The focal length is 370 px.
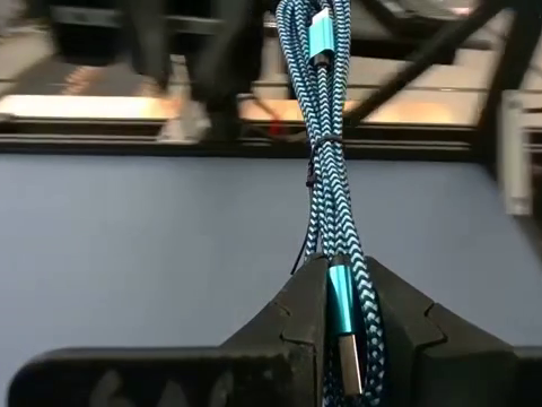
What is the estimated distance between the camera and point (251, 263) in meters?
0.38

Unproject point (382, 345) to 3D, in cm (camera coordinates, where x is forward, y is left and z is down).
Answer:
(7.7, -2.4, 3.1)

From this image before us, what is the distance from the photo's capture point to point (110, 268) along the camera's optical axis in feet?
1.25

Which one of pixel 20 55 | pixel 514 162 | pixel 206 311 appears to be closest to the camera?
pixel 206 311

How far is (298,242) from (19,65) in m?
3.32

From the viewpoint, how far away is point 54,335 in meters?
0.33

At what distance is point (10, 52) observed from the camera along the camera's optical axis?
3.09 m

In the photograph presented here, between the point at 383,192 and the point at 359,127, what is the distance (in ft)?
0.41

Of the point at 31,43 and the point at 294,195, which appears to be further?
the point at 31,43

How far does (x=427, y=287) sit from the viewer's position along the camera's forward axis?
1.119 ft

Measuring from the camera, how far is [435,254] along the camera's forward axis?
371 mm

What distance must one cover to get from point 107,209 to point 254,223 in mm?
175

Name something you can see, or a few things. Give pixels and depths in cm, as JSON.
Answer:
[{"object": "plug", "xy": [348, 361], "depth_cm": 8.1}]

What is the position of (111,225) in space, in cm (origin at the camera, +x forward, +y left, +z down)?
(42.9, 17.8, 2.5)

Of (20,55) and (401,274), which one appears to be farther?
(20,55)

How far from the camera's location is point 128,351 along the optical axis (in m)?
0.04

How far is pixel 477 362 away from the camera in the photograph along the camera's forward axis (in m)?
0.04

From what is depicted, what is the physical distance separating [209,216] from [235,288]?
10.9 centimetres
